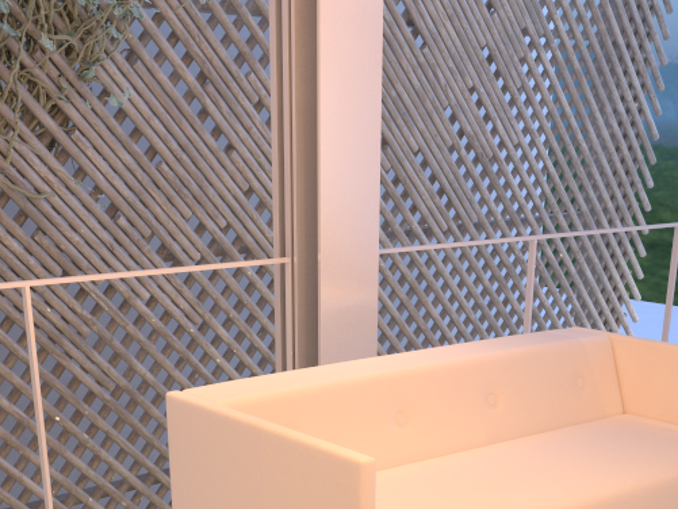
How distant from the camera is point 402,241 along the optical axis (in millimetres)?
4794

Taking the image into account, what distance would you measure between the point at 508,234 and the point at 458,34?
2.88 ft

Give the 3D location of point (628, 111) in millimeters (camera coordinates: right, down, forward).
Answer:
(1423, -646, 5987)

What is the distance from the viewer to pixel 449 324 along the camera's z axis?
516cm

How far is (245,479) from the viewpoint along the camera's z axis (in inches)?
63.7

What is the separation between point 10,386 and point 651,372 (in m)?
3.53

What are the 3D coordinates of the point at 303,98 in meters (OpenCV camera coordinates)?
(-0.07, -0.28, 2.32)

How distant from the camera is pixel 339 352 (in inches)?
91.6

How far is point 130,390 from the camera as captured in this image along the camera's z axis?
3867mm

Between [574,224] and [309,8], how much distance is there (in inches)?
140

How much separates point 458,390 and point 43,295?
1.98 m

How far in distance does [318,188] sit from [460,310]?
3.00 meters

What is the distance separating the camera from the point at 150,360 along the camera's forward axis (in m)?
5.48

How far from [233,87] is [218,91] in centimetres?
6

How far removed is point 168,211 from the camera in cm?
395

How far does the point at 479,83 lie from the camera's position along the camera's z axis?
5.03m

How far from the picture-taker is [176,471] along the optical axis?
178 centimetres

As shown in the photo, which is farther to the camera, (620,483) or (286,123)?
(286,123)

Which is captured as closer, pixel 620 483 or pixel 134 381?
pixel 620 483

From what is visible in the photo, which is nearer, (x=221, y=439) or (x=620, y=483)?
(x=221, y=439)

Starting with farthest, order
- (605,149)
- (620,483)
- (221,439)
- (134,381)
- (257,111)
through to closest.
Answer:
1. (605,149)
2. (134,381)
3. (257,111)
4. (620,483)
5. (221,439)

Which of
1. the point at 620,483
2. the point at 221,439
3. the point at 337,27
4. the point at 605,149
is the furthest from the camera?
the point at 605,149

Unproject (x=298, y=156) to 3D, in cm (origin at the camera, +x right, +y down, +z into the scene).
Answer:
(-8, -17, 233)
